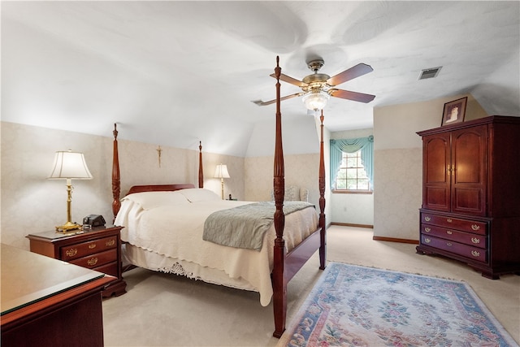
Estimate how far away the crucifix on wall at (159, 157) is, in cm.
391.0
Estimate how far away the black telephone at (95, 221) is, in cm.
263.9
